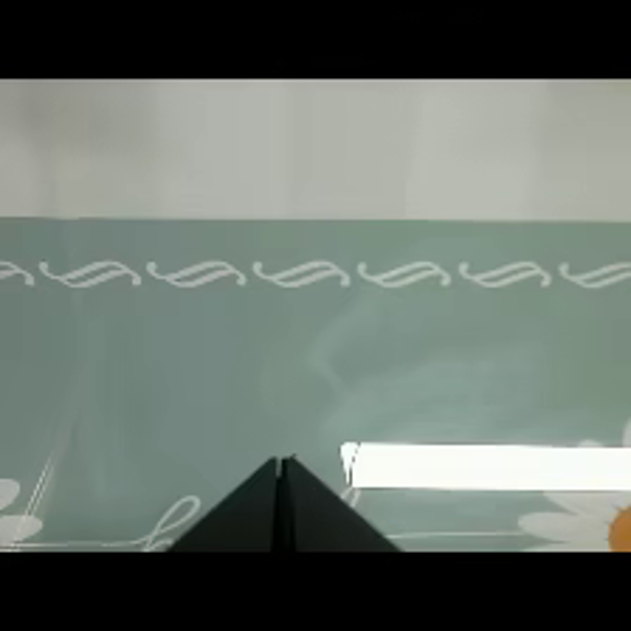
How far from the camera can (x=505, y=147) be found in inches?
8.90

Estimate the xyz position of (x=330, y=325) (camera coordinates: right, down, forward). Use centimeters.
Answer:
(2.2, -1.0, 25.1)

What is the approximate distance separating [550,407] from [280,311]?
4.89 inches

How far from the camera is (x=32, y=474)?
271 millimetres

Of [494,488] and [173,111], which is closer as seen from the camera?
[173,111]

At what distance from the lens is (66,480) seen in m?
0.273

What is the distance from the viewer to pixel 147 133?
21.6 cm

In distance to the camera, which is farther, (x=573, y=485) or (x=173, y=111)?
(x=573, y=485)

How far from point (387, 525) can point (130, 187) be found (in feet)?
0.607

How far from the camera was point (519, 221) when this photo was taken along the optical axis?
0.782 feet

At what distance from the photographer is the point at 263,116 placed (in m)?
0.216

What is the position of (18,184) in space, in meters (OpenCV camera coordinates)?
(-0.087, -0.056, 0.220)

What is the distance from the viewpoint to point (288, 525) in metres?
0.173

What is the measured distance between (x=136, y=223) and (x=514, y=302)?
0.482 feet

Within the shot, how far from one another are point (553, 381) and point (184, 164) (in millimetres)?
172

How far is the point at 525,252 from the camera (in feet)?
0.800

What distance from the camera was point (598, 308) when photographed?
0.841 feet

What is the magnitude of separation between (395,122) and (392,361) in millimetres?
92

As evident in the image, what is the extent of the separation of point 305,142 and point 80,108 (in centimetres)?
7.5

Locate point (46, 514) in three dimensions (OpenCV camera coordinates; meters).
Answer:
(-0.098, 0.071, 0.279)
